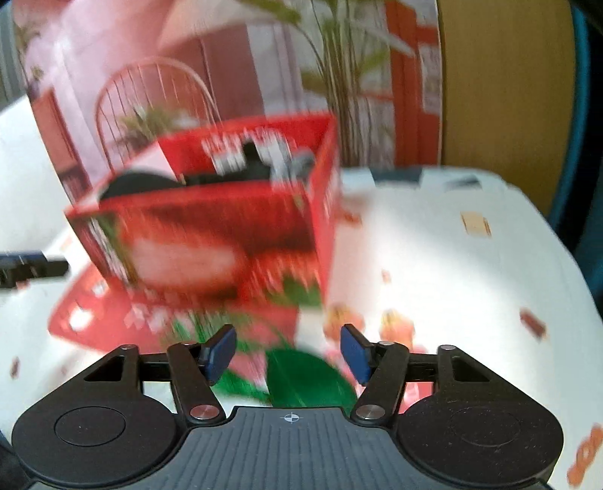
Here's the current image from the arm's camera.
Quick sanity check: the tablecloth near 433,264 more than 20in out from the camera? no
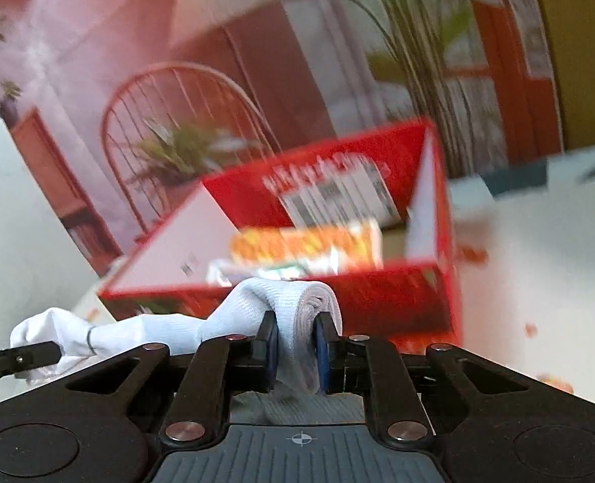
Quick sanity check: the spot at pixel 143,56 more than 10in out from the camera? yes
